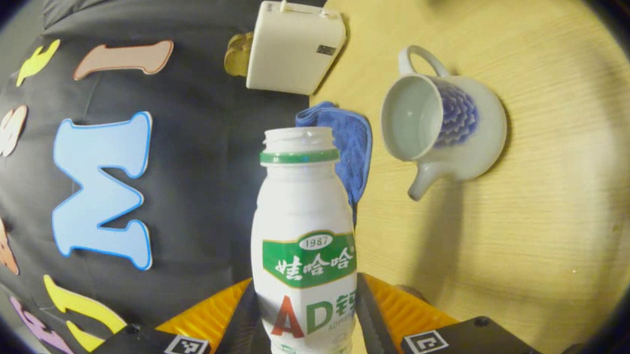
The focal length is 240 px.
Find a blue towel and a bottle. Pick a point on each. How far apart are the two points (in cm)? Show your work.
Blue towel: pixel (320, 116), depth ≈ 43.9 cm
Bottle: pixel (301, 241), depth ≈ 9.7 cm
Gap across the image ≈ 16.3 cm
Depth gap = 43.9 - 9.7 = 34.2 cm
Distance = √(gap across the image² + depth gap²) = √(16.3² + 34.2²) = 37.9 cm
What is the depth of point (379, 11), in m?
0.283
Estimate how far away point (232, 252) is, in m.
0.485
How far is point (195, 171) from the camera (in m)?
0.494
